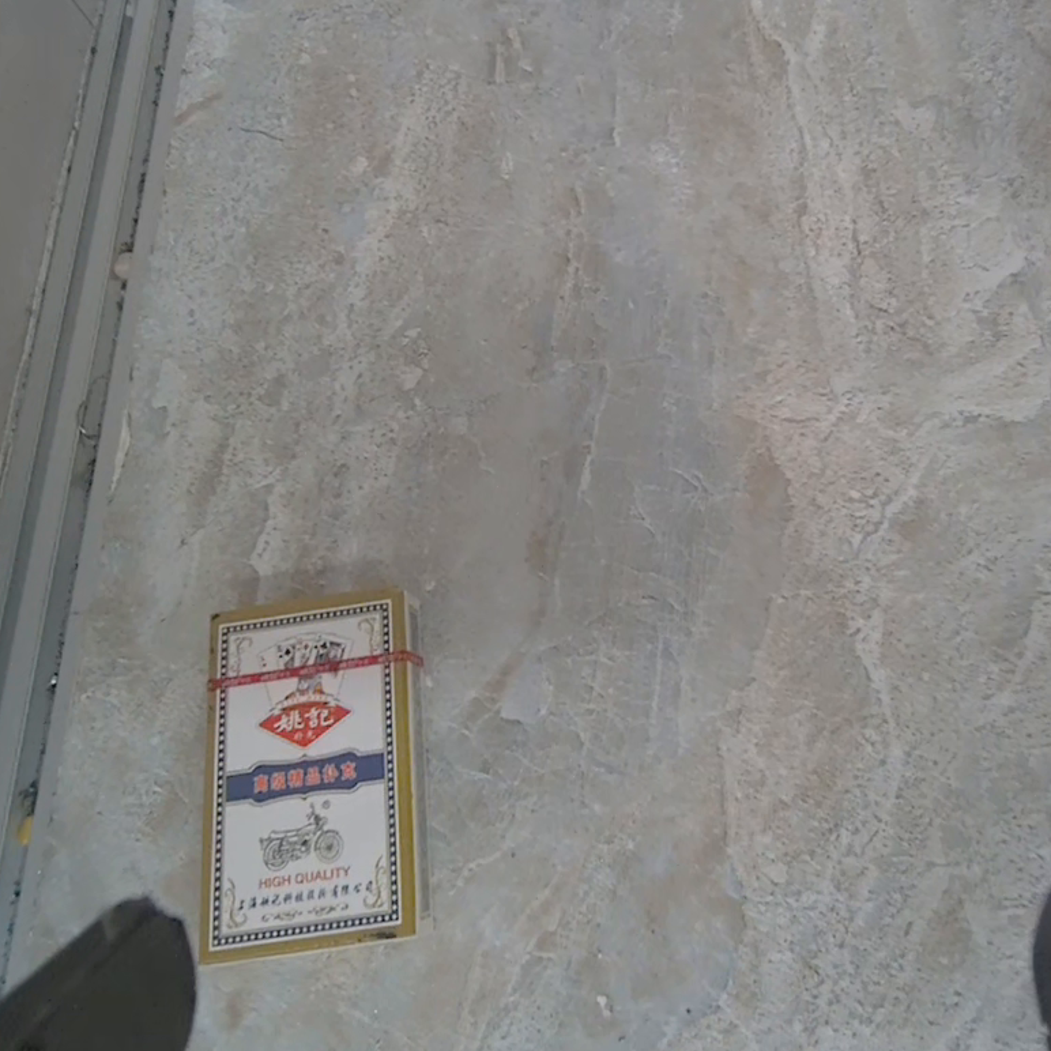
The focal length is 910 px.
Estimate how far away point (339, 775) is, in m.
0.25
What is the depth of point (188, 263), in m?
0.33
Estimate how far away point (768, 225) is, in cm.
32.2
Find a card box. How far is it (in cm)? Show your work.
Pixel: (313, 775)
Endpoints: (205, 779), (416, 773)
Apparent size = sqrt((416 - 205)**2 + (779 - 773)**2) = 211 px
True size ~ 5.9 cm
Distance = focal length * true size / apparent size = 910 * 5.9 / 211 = 25.4 cm
